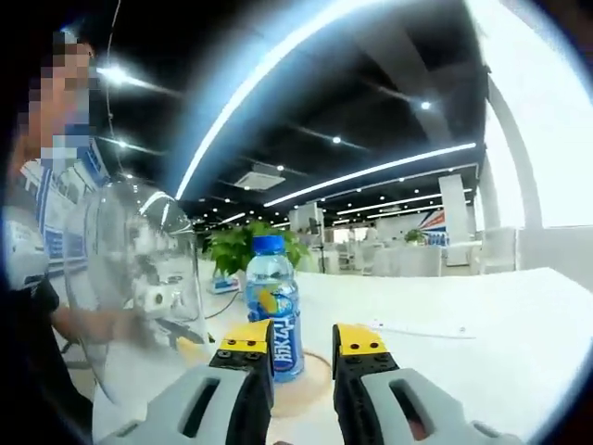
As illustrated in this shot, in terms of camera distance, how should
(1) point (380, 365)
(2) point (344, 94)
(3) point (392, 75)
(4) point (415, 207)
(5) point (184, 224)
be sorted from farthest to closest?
(4) point (415, 207) → (2) point (344, 94) → (3) point (392, 75) → (5) point (184, 224) → (1) point (380, 365)

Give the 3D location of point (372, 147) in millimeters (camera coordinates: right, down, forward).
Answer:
(1232, -1472, 3218)

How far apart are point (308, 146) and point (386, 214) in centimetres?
303.9

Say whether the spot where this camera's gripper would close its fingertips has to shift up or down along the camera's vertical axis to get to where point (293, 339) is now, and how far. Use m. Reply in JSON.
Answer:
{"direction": "down", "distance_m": 0.087}

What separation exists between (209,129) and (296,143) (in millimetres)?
1470

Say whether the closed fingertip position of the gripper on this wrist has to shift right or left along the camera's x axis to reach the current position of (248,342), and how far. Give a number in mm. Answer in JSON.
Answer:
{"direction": "left", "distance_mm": 38}

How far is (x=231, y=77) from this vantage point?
167.6 centimetres

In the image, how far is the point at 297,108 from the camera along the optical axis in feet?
7.812

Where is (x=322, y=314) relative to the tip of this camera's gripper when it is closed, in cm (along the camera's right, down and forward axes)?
(4.4, 19.9, 41.4)

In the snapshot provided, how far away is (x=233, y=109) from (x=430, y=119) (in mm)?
2892

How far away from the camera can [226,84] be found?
5.814 ft

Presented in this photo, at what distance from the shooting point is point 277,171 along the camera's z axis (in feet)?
12.989

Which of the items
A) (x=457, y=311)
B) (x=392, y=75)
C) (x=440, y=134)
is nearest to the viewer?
(x=457, y=311)

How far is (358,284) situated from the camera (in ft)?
3.096

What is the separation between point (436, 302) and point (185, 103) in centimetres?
312.5

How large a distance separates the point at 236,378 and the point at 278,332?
7.11 inches

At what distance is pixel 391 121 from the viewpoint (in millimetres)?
2506

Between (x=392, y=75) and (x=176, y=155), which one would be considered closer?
(x=392, y=75)

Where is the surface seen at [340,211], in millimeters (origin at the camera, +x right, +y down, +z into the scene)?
(959, -448, 5143)

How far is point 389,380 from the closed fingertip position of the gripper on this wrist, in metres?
0.080

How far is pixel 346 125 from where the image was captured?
2706 millimetres

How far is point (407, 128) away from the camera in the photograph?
8.502 feet

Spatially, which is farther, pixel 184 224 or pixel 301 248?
pixel 301 248

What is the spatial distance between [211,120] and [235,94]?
2.713 ft

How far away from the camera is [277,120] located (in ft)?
8.537

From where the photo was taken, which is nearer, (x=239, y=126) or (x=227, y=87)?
(x=227, y=87)

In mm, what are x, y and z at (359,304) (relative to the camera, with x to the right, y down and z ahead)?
(185, 252, 603)
